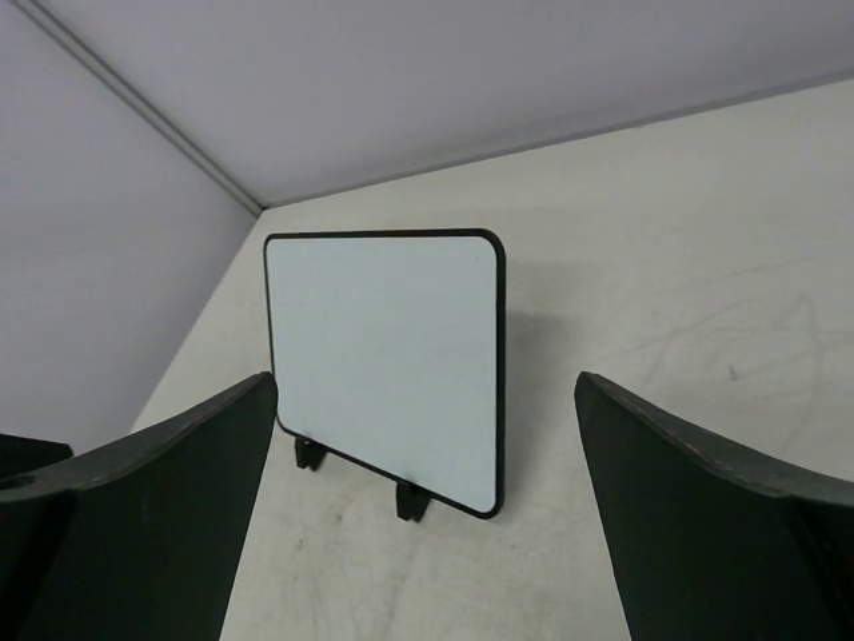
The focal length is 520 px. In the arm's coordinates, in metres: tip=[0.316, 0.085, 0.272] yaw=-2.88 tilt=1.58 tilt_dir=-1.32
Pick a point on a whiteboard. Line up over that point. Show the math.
Whiteboard: at (387, 319)
Where the gripper would land: (654, 588)
Gap right in the picture ≈ -0.133 m
Gap up in the picture ≈ 0.200 m
Picture right, in the arm's axes = (cos(yaw), sin(yaw)) = (cos(-2.88), sin(-2.88)) = (-0.966, -0.259)
Picture up, in the arm's axes = (-sin(yaw), cos(yaw)) = (0.259, -0.966)
Move = gap right * picture right + gap up * picture up = -0.133 * (-0.966, -0.259) + 0.200 * (0.259, -0.966) = (0.180, -0.159) m
Target = tip + move = (0.316, 0.085) + (0.180, -0.159) = (0.496, -0.074) m
Length of the move = sqrt(0.180^2 + (-0.159)^2) = 0.240 m
Lined up already (within 0.02 m)? 0.240 >= 0.02, so no
